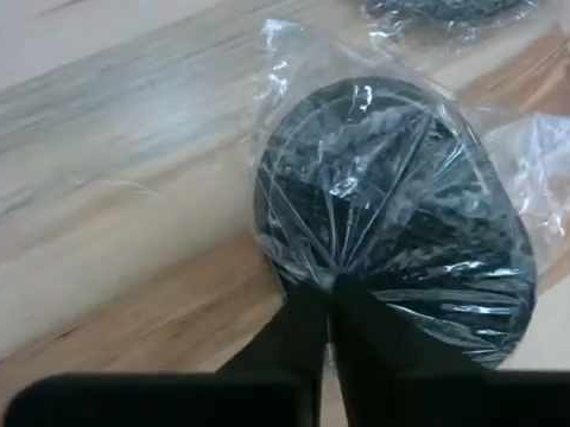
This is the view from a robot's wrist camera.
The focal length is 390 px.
Tell me the distance between the camera and the spot at pixel [412, 19]. Measure in centimeters. Just the number. -> 11.8
Is distance camera to the spot at pixel [181, 244] smaller than 16 centimetres? True or false? -> true
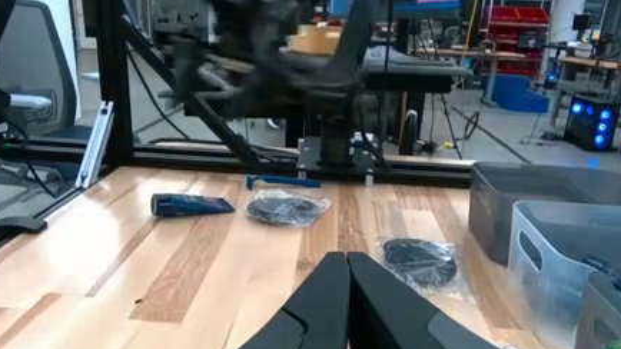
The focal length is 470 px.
Tell me the distance between the camera and the spot at pixel [371, 328]. Measure in centimeters. Just the number. -> 7.7
Is distance camera to the spot at pixel [565, 75] smaller than 200 centimetres? True or false? -> false
